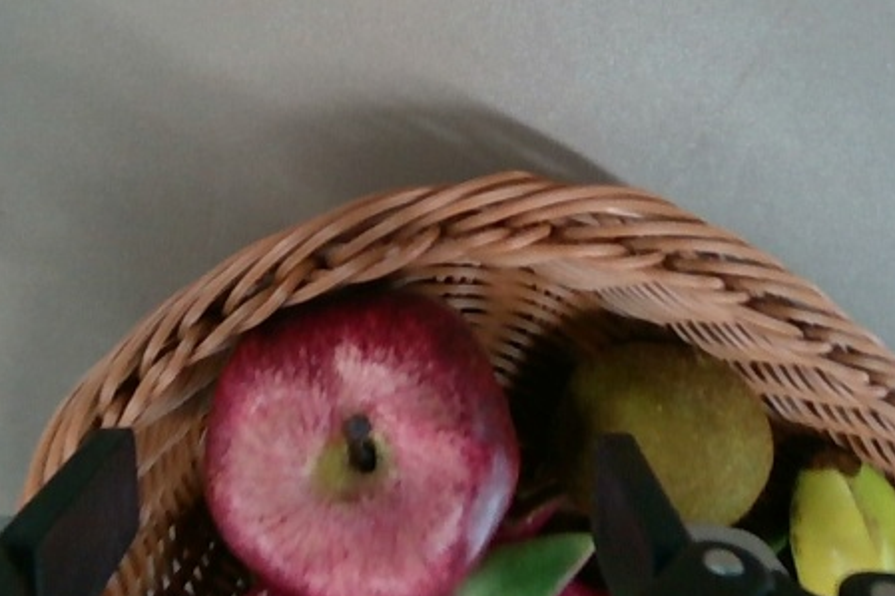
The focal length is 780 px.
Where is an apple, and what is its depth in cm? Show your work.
Location: (359, 445)
Endpoints: (206, 499), (508, 418)
Apparent size = sqrt((508 - 206)^2 + (499 - 418)^2) = 313 px
True size: about 6.9 cm
Distance = focal length * true size / apparent size = 780 * 6.9 / 313 = 17.2 cm
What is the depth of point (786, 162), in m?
0.25
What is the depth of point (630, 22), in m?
0.23
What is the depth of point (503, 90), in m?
0.23
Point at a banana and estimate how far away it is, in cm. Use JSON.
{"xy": [852, 525], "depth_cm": 23.1}
